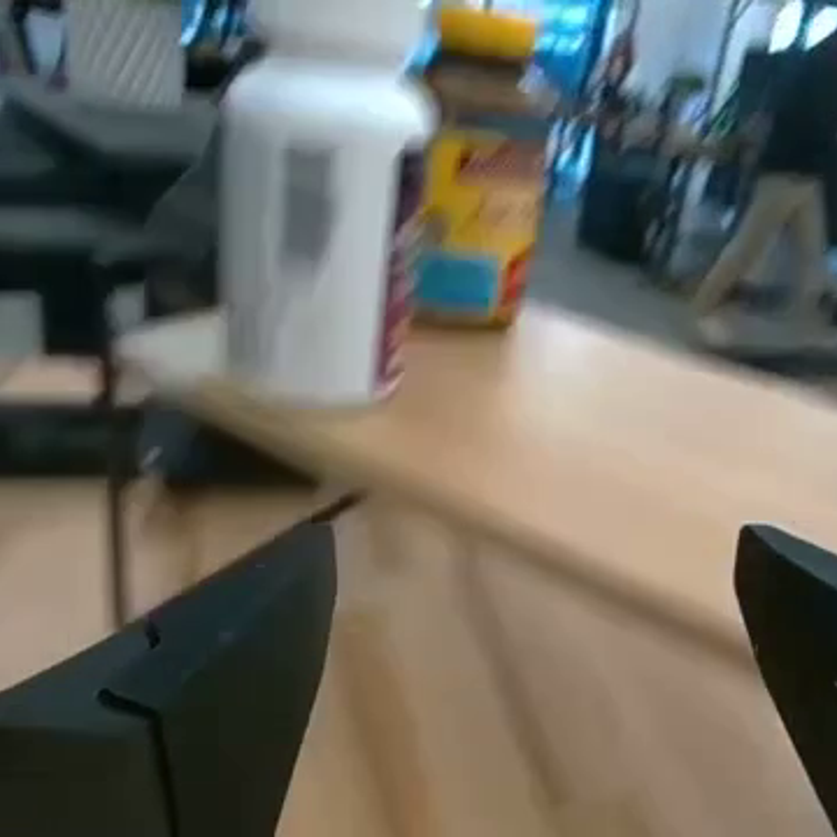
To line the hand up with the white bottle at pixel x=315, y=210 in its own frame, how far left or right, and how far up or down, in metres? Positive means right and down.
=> -0.056, -0.036
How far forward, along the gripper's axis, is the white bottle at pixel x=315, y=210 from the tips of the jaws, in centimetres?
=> 12.6
